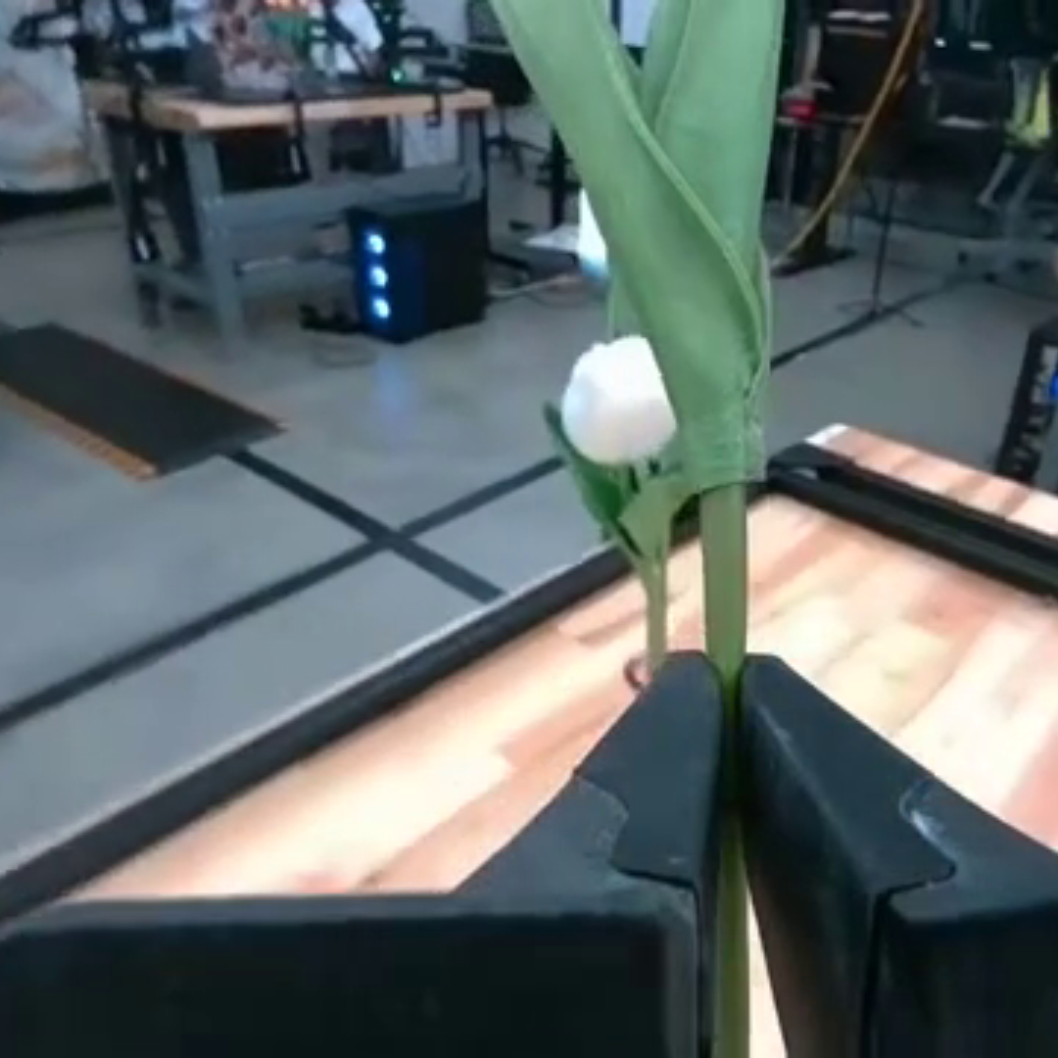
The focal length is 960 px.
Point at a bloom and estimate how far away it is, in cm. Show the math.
Location: (618, 415)
Edges: (593, 345), (631, 460)
Span in the image = √((631 - 593)² + (460 - 345)²) = 121 px
Physical span ≈ 3.7 cm
Distance from the camera = focal length × physical span / span in the image = 960 × 3.7 / 121 = 29.4 cm
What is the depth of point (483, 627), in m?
0.663
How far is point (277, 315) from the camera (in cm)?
391.3
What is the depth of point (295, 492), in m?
2.635
